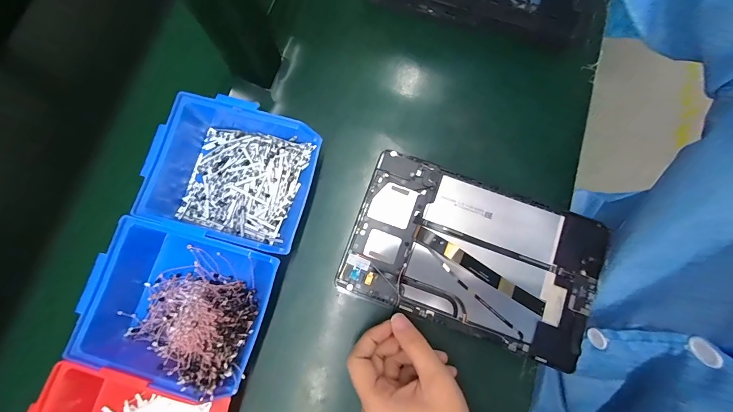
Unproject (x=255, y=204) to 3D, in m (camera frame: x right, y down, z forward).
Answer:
(-0.111, -0.001, 0.332)

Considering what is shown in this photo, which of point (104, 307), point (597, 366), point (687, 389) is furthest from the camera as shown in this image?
point (597, 366)

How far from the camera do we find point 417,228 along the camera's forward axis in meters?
0.34

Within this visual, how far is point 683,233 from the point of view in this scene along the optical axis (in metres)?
0.26

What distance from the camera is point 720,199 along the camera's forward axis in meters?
0.23

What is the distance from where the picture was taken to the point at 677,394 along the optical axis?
0.24 metres

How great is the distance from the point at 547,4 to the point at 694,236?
0.27m

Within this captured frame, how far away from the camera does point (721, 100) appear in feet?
0.79

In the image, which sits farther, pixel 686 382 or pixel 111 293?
pixel 111 293

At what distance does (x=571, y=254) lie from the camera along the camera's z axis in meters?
0.33

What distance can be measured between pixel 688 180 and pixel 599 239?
0.10 metres

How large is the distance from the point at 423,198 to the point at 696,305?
0.722 ft

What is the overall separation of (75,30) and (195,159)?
0.45 meters

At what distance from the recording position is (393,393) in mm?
264

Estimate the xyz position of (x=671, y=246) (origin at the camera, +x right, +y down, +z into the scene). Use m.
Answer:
(0.242, 0.032, 0.263)

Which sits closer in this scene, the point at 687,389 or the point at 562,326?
the point at 687,389

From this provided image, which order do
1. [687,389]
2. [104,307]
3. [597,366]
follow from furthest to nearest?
[597,366] > [104,307] > [687,389]

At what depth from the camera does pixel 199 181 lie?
0.35 m

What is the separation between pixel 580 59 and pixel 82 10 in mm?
767

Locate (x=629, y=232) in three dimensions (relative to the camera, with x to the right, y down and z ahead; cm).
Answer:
(24.3, 2.5, 30.4)

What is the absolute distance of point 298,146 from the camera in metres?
0.33

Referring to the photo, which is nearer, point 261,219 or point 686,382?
point 686,382

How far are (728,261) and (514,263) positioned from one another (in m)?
0.15
